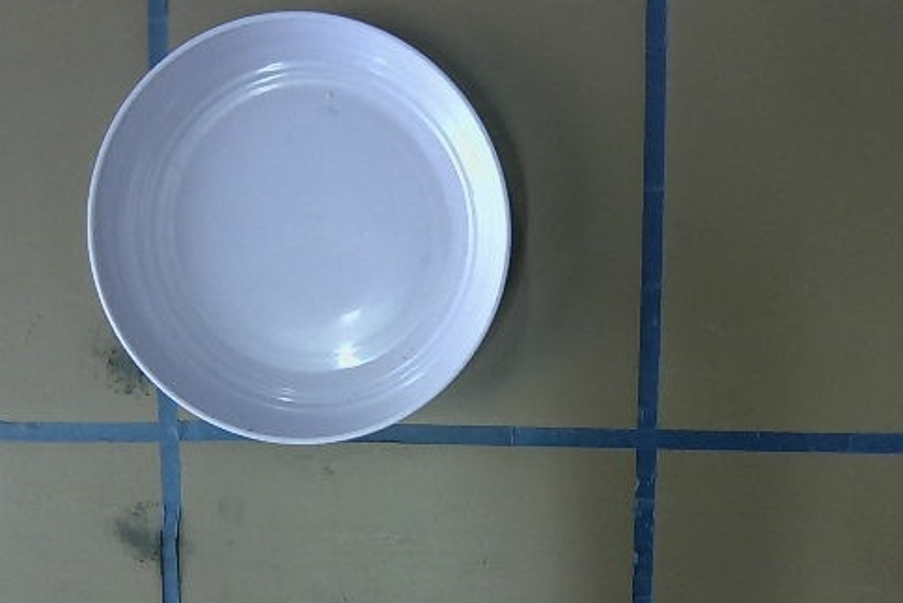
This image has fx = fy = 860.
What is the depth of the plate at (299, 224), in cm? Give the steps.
True size ≈ 19.9 cm
Edge pixels: (299, 12), (299, 443)
Apparent size = 443 - 12 = 431 px
Distance = focal length * true size / apparent size = 860 * 19.9 / 431 = 39.7 cm
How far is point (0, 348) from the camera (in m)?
0.439
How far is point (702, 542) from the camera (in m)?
0.429
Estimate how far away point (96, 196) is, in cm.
40.1
